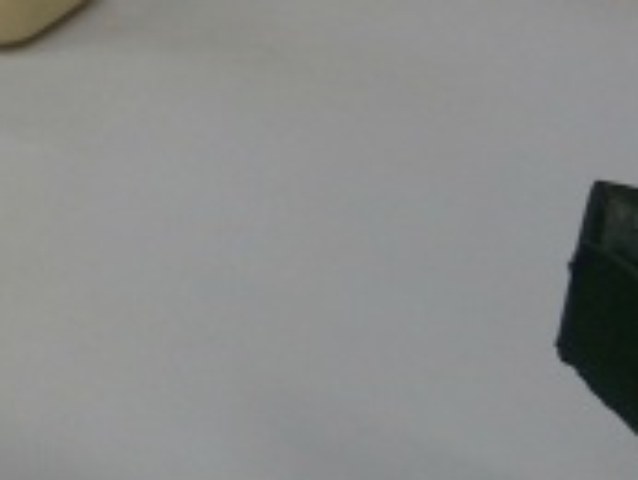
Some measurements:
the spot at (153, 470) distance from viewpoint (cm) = 18.7
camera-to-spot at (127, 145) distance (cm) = 28.1
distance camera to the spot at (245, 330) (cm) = 22.2
